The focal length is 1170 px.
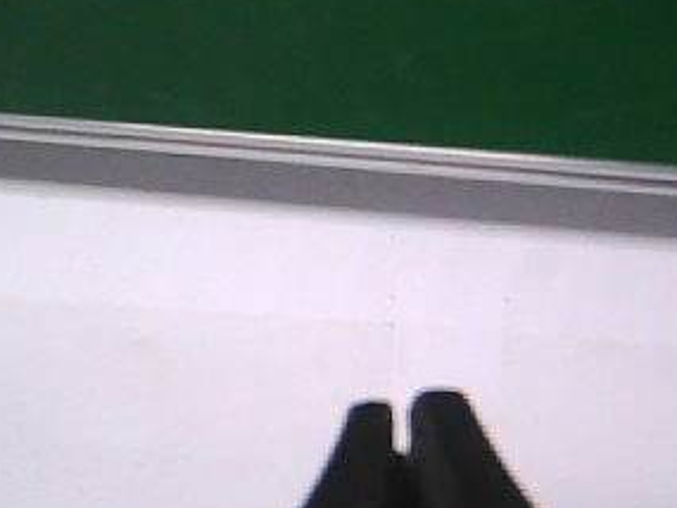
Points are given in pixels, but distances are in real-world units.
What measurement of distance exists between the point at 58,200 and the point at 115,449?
74mm

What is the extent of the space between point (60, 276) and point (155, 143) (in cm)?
8.0

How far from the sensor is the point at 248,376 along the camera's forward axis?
0.324 meters

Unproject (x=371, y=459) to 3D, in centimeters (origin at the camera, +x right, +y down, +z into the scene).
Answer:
(0.3, 1.7, 9.9)

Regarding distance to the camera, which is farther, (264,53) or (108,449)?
(108,449)

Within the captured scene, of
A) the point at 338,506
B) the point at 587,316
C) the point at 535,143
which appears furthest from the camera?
the point at 587,316

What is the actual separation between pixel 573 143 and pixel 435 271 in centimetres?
8.1

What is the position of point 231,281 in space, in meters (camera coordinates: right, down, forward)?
(-0.030, 0.007, 0.330)

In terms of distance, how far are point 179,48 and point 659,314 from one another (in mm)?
141

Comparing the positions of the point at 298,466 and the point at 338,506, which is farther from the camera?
the point at 298,466

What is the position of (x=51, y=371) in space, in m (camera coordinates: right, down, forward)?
(-0.080, 0.032, 0.334)

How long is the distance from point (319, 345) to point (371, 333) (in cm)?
1.5

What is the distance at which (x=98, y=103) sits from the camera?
0.271 meters

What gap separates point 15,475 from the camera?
1.080 ft

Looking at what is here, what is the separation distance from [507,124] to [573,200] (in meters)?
0.056

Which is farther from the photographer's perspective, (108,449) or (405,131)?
(108,449)

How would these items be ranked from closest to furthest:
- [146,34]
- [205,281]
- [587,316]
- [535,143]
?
1. [535,143]
2. [146,34]
3. [587,316]
4. [205,281]

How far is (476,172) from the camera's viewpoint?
259 mm

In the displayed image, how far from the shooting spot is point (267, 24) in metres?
0.267

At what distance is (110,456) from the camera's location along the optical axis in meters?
0.326

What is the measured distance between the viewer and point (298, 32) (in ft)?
0.870

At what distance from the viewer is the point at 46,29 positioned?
277mm

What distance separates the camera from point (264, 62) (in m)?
0.265
